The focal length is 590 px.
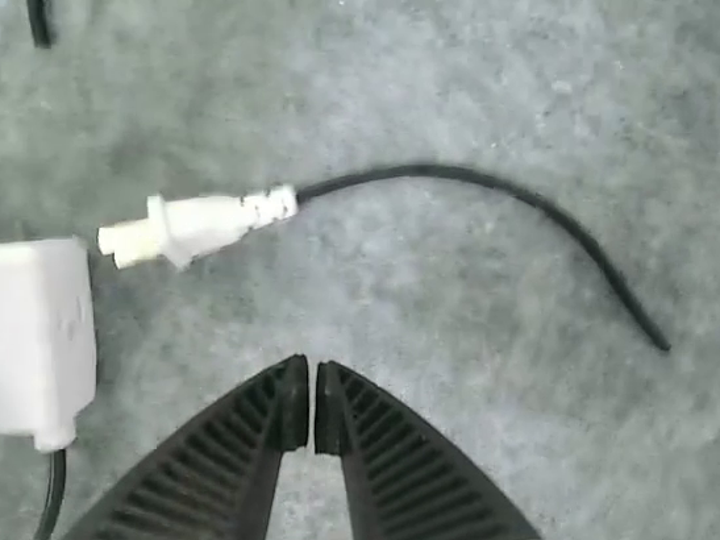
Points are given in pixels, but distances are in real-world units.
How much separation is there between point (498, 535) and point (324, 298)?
0.102 meters

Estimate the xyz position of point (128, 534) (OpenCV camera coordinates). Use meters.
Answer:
(-0.031, 0.035, 0.079)

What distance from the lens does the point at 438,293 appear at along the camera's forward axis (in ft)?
0.574

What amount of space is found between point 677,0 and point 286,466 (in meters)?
0.175

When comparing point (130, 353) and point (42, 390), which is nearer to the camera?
point (42, 390)

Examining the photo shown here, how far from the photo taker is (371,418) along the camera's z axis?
0.111 meters

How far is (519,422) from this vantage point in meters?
0.178

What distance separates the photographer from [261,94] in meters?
0.172

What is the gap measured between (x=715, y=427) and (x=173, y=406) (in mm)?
163

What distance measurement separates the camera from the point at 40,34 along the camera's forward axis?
6.69 inches

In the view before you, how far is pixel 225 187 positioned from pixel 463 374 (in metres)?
0.090

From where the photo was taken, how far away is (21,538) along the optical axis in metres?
0.185

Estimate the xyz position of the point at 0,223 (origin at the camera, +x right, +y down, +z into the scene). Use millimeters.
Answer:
(-106, -14, 177)

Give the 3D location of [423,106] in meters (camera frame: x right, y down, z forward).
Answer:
(0.018, -0.047, 0.171)

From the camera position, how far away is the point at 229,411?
106mm

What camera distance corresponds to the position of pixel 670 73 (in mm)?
168

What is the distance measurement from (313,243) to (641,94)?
0.335 ft

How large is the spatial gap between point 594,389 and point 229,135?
0.131 metres

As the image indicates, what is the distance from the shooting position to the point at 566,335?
0.175 m
